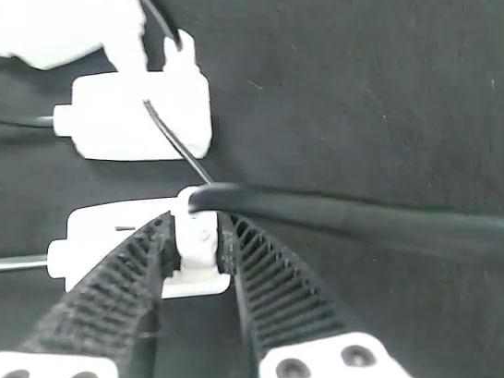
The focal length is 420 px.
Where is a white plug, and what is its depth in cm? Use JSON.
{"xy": [108, 123], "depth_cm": 15.2}
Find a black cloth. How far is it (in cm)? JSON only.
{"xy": [366, 73], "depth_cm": 18.9}
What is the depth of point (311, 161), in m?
0.176
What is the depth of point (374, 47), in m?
0.193
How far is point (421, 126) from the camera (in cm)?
18.7
